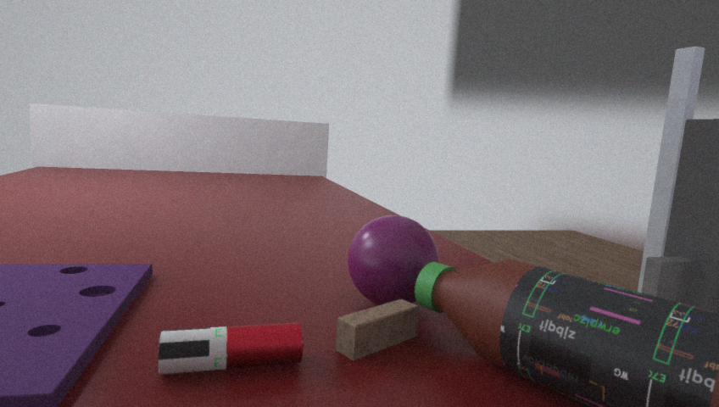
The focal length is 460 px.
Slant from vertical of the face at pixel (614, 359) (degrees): 15
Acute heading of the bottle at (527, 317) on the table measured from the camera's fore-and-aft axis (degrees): 44
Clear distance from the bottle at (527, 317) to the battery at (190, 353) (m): 0.08
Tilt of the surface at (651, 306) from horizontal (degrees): 17
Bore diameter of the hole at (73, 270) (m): 0.02
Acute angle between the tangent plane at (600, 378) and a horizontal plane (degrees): 84
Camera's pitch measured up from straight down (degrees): 81
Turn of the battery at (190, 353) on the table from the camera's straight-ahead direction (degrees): 73
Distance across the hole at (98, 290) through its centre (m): 0.02
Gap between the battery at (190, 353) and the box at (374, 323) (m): 0.02
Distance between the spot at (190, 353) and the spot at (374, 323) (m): 0.10
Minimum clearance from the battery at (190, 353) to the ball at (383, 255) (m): 0.07
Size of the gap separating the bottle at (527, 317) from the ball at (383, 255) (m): 0.01
